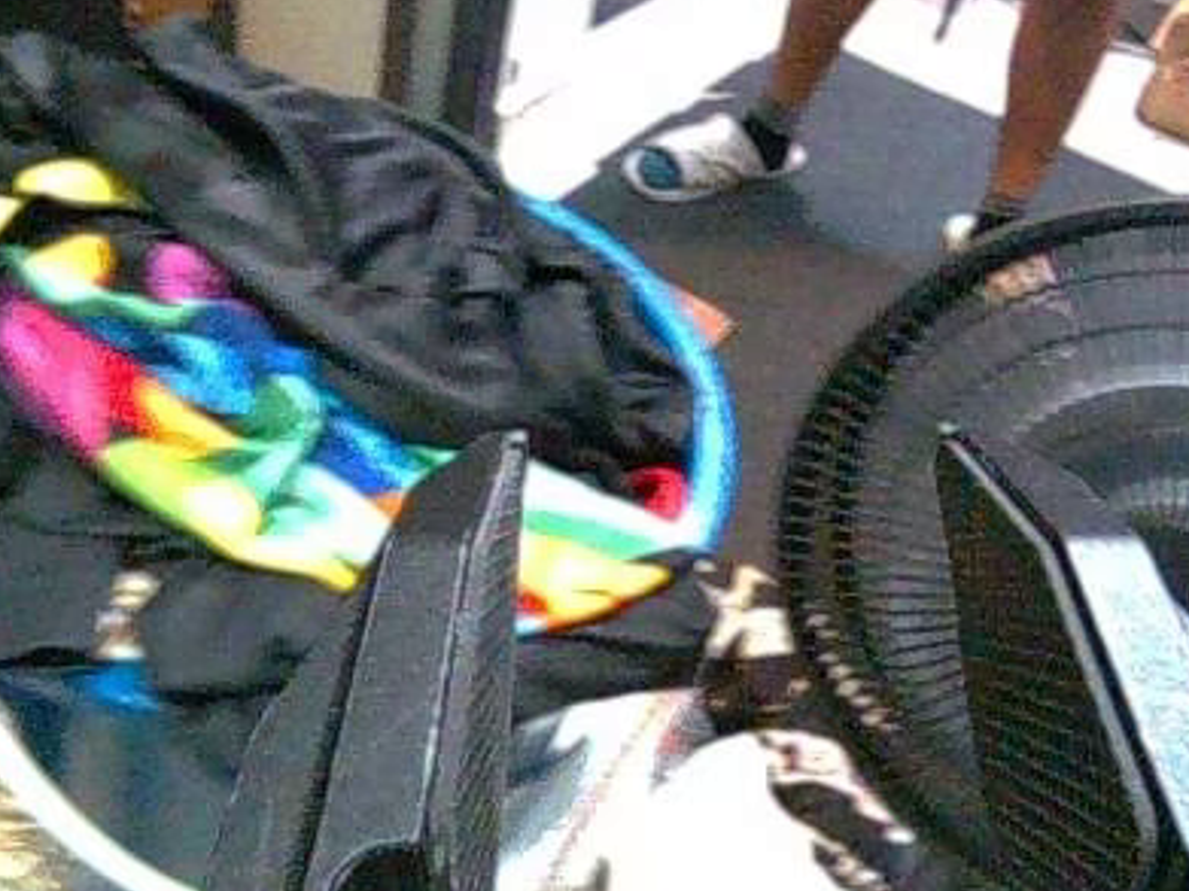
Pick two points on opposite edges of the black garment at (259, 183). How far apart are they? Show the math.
Physical size ≈ 30.0 cm
Edges: (15, 37), (685, 440)
Apparent size = √((685 - 15)² + (440 - 37)²) = 782 px
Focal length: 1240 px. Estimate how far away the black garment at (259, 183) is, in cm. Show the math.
Depth = focal length · physical size / apparent size = 1240 · 30.0 / 782 = 47.6 cm
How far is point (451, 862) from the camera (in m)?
0.073
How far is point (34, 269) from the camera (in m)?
0.399
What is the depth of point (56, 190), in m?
0.437
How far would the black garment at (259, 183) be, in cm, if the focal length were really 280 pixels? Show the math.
Depth = focal length · physical size / apparent size = 280 · 30.0 / 782 = 10.7 cm
